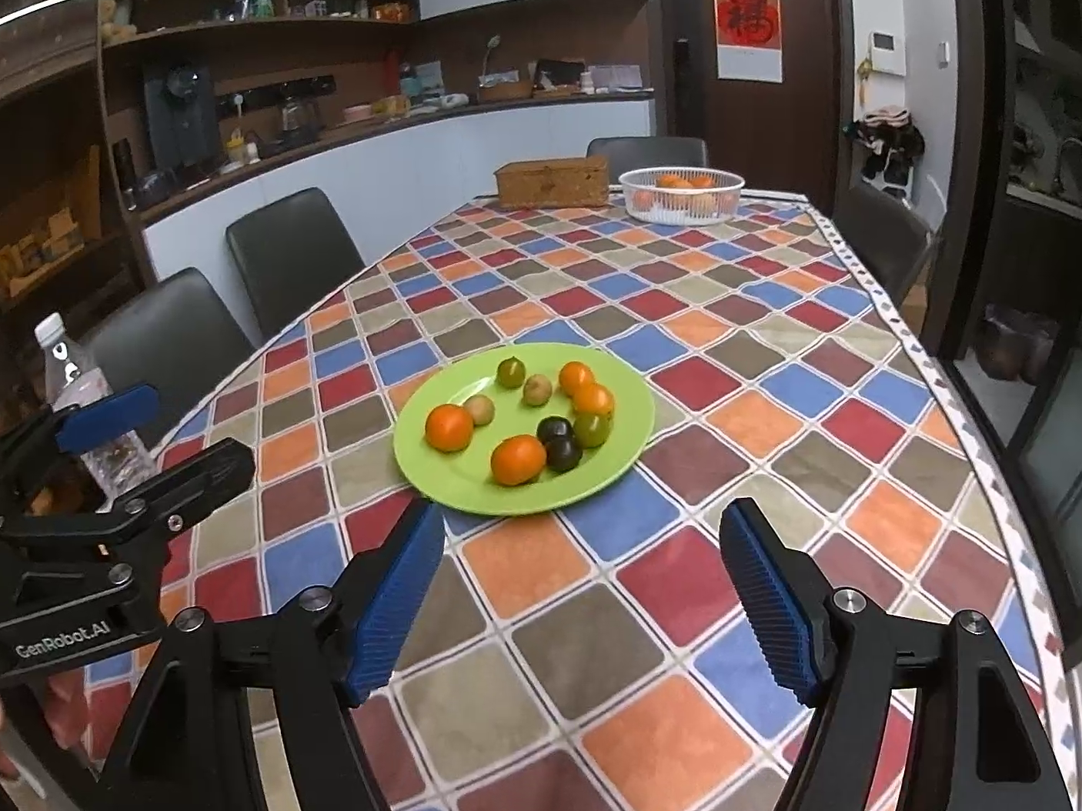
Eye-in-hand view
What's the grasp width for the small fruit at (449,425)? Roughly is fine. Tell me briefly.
4 cm
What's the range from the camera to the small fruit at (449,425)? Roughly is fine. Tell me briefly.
It's about 36 cm away.
